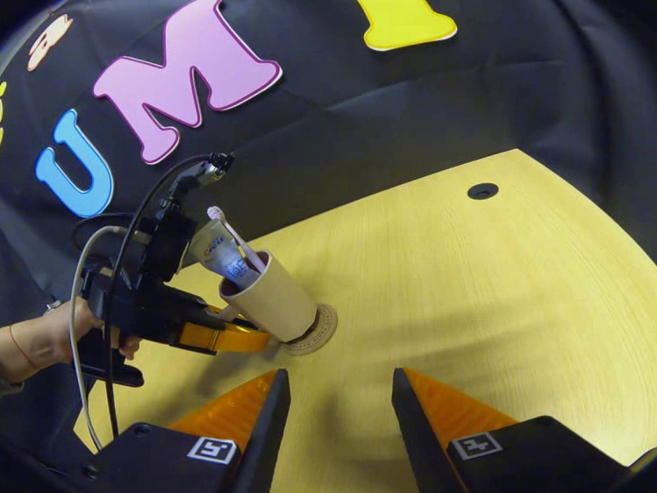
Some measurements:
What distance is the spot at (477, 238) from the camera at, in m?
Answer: Depth: 0.326 m.
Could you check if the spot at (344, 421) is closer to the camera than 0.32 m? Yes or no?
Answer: yes
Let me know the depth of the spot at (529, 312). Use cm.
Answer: Roughly 20.9 cm from the viewpoint.
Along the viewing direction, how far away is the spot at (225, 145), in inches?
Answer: Close to 19.7 in.
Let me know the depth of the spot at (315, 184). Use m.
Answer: Estimated at 0.571 m.
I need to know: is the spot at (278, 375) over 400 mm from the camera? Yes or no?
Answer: no
